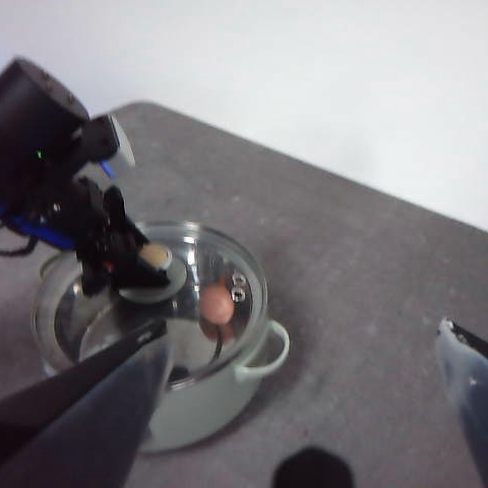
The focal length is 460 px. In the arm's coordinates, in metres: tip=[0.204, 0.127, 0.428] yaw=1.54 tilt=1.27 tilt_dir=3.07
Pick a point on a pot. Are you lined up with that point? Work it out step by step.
Pot: pixel (218, 408)
Where the gripper would land if lowered vertically: below the image
Error right in the image ≈ -0.038 m
Error up in the image ≈ 0.173 m
Image right, in the arm's axes = (cos(yaw), sin(yaw)) = (cos(1.54), sin(1.54)) = (0.031, 1.000)
Image up, in the arm's axes = (-sin(yaw), cos(yaw)) = (-1.000, 0.031)
Move = error right · image right + error up · image up = -0.038 · (0.031, 1.000) + 0.173 · (-1.000, 0.031) = (-0.174, -0.033) m
Goal = tip + move = (0.204, 0.127) + (-0.174, -0.033) = (0.030, 0.094) m
Length of the move = √((-0.174)² + (-0.033)²) = 0.177 m
Lined up (within 0.02 m)? 0.177 ≥ 0.02, so no
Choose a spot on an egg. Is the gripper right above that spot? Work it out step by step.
Egg: pixel (215, 301)
Where the gripper would land if lowered vertically: below the image
Error right in the image ≈ -0.063 m
Error up in the image ≈ 0.301 m
Image right, in the arm's axes = (cos(yaw), sin(yaw)) = (cos(1.54), sin(1.54)) = (0.031, 1.000)
Image up, in the arm's axes = (-sin(yaw), cos(yaw)) = (-1.000, 0.031)
Move = error right · image right + error up · image up = -0.063 · (0.031, 1.000) + 0.301 · (-1.000, 0.031) = (-0.303, -0.054) m
Goal = tip + move = (0.204, 0.127) + (-0.303, -0.054) = (-0.099, 0.073) m
Length of the move = √((-0.303)² + (-0.054)²) = 0.308 m
Lined up (within 0.02 m)? 0.308 ≥ 0.02, so no
